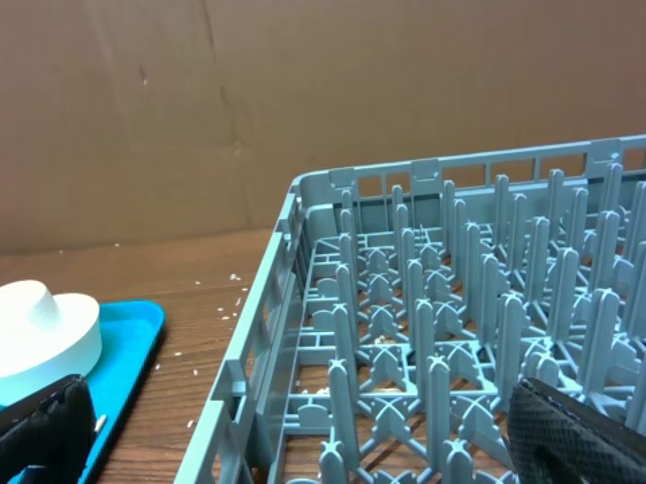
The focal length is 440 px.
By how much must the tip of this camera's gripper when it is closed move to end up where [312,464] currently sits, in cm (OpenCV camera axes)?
(-0.1, 11.0, 18.8)

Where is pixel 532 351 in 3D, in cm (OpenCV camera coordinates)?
(14.9, 7.8, 32.0)

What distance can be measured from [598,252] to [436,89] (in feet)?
0.93

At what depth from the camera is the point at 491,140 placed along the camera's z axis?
0.58 metres

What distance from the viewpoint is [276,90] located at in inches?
21.97

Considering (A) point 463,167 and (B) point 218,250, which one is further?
(B) point 218,250

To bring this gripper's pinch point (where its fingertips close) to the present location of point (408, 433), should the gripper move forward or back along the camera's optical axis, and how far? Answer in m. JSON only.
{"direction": "forward", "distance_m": 0.183}

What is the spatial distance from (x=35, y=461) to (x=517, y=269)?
437mm

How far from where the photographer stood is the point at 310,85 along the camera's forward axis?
55.4 centimetres

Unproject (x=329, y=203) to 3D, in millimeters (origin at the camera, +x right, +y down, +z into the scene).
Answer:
(6, -46, 519)

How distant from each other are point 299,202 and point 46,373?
0.949 ft

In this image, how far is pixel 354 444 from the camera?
0.26m

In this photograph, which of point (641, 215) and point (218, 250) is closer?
point (641, 215)

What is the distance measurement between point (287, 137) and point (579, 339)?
0.41m

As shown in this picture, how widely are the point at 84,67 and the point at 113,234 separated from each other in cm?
24.5

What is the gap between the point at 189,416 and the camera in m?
0.33

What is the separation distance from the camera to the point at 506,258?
44.7cm

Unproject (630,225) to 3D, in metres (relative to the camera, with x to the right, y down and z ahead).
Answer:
(0.285, -0.016, 0.418)

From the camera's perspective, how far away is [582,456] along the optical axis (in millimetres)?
74

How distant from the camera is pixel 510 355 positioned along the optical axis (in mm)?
283

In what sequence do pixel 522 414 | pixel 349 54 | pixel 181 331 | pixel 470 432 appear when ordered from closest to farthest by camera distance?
pixel 522 414, pixel 470 432, pixel 181 331, pixel 349 54

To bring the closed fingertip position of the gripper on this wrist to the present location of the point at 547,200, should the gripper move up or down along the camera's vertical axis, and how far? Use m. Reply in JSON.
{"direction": "up", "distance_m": 0.078}

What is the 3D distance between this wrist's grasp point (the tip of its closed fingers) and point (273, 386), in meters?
0.21

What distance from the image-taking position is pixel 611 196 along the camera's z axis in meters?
0.47

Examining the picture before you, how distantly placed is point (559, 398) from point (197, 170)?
23.07 inches

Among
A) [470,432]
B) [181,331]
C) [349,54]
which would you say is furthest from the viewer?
[349,54]

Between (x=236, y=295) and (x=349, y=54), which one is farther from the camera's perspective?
(x=349, y=54)
